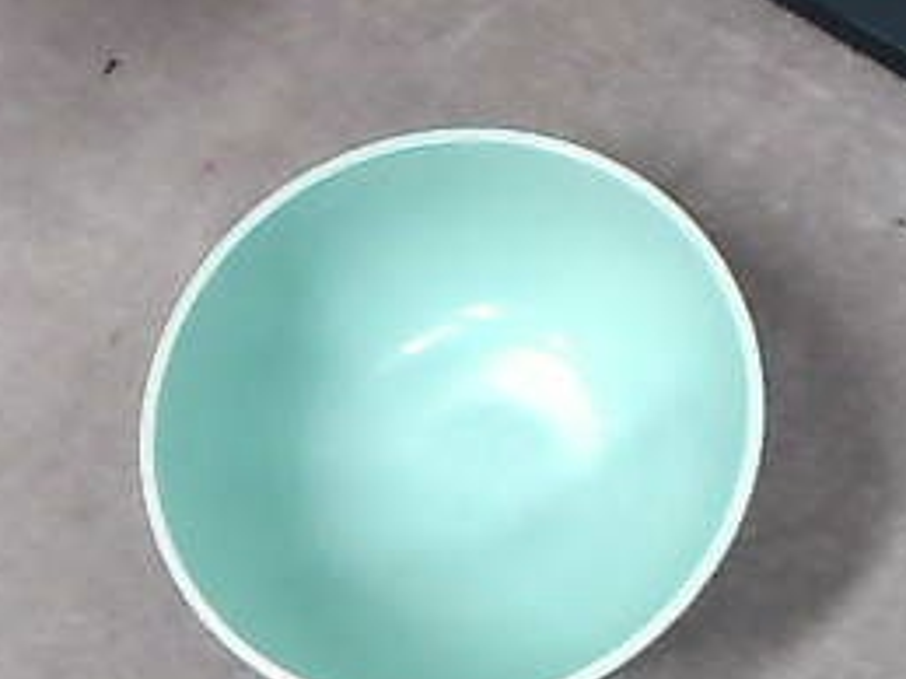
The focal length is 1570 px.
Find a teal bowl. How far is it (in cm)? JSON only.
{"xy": [453, 432], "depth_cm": 35.1}
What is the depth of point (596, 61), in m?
0.373
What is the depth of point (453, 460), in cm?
35.0
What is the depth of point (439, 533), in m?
0.345
